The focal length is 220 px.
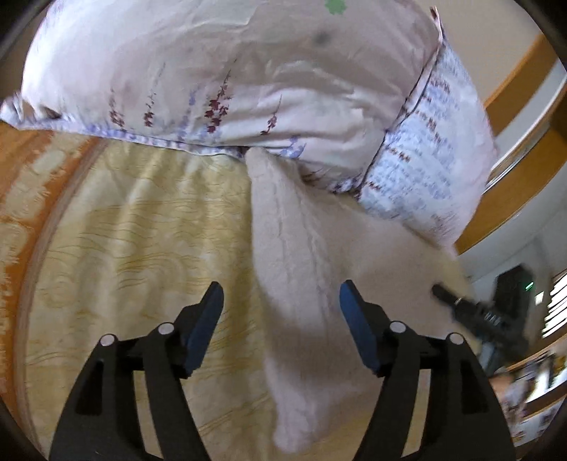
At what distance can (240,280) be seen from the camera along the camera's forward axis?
16.4cm

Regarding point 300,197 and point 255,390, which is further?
point 300,197

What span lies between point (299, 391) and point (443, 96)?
1.437 feet

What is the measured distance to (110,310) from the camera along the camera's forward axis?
0.102 metres

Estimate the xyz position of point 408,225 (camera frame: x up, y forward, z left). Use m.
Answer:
(0.013, 0.353, -0.233)

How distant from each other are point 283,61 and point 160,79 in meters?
0.109

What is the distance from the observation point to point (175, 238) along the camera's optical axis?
0.514 feet

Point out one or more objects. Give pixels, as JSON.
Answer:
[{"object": "beige cable-knit garment", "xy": [301, 255]}]

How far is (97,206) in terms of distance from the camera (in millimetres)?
131

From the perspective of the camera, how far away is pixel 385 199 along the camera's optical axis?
12.09 inches

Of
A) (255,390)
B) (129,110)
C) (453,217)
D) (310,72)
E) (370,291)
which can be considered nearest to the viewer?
(255,390)

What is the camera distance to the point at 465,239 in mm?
1279

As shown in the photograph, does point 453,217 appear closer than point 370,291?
No

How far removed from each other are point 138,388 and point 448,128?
1.630 feet

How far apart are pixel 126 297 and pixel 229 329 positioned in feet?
0.249

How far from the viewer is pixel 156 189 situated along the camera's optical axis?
170 millimetres

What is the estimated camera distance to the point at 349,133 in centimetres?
23.1

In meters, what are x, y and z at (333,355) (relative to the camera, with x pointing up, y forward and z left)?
(-0.077, 0.118, -0.032)
